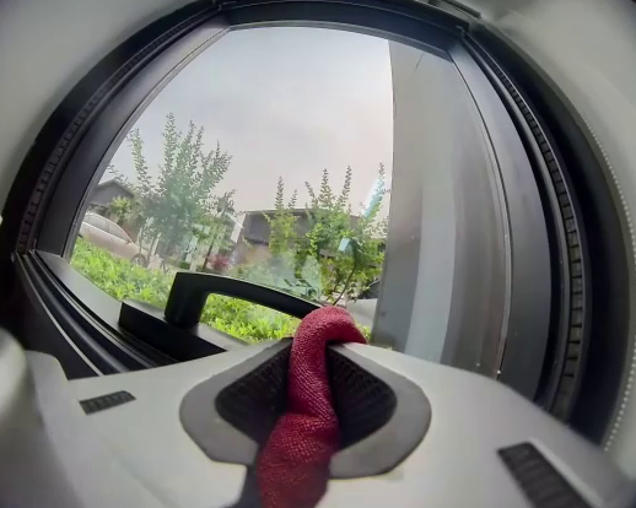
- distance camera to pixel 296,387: 8.5 cm
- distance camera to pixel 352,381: 7.6 cm
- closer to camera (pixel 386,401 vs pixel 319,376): pixel 386,401
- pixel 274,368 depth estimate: 7.9 cm
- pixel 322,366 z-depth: 9.1 cm
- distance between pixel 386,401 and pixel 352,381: 2.3 cm
